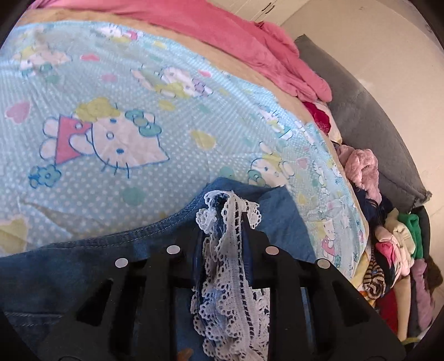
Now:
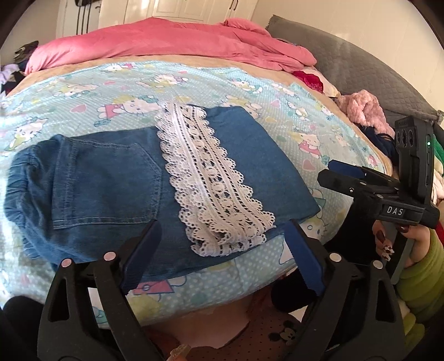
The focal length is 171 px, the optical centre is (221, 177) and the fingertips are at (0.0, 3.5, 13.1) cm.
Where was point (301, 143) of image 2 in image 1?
[323, 240]
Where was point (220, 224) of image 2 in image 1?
out of view
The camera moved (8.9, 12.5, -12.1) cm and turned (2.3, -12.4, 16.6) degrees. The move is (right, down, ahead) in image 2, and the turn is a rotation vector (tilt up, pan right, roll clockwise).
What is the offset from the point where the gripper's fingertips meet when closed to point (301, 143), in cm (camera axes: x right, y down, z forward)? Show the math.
In image 1: (323, 240)
Lens distortion: too large to triangulate
Depth ≈ 31.8 cm
Right of the camera ≈ 16.3 cm
Down from the camera ≈ -6.8 cm
Offset = (right, down, depth) - fingertips = (16.3, -6.8, 31.8) - (0.0, 3.5, 13.1) = (16.3, -10.3, 18.7) cm
If I closed now, would that point be between the fingertips? no
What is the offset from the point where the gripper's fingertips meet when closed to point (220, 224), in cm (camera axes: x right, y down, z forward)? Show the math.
In image 1: out of view, so can't triangulate
Depth ≈ 14.1 cm
Right of the camera = (x - centre x) · depth / focal length = (220 - 221) · 14.1 / 171 = -0.1 cm
Down from the camera = (y - centre y) · depth / focal length = (224 - 177) · 14.1 / 171 = 3.9 cm
Offset = (right, down, depth) - fingertips = (-0.1, 3.9, 14.1) - (0.0, 3.5, 13.1) = (-0.1, 0.4, 1.0) cm
If I closed now, would that point be between the fingertips? maybe
